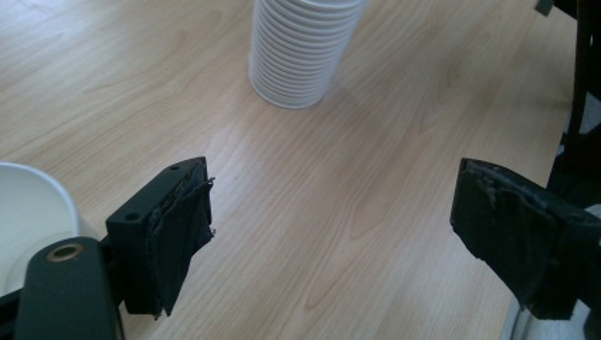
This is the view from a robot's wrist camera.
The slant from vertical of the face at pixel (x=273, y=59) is 4 degrees.
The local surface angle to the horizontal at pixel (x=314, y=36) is 88 degrees.
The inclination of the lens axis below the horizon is 62 degrees.
